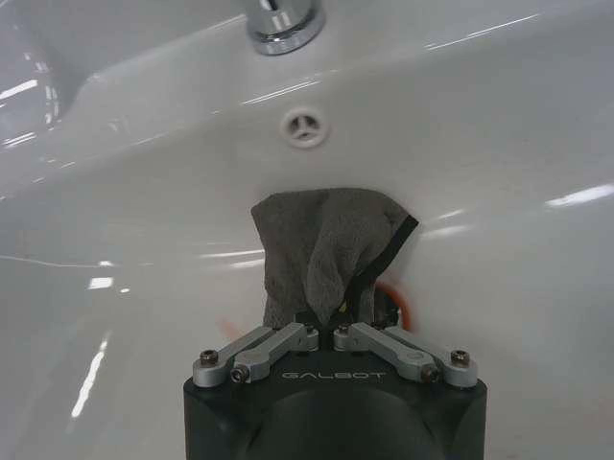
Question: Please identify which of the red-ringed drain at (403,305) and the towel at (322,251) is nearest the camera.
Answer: towel

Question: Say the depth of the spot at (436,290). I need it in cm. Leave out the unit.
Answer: 23.8

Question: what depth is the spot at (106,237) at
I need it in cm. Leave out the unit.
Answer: 29.0

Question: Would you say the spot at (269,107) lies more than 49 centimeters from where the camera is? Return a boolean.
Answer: false

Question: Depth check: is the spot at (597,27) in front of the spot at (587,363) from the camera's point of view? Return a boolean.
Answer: true

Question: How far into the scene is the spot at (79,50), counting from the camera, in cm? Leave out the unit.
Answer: 27.0

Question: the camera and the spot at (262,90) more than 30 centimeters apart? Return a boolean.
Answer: false

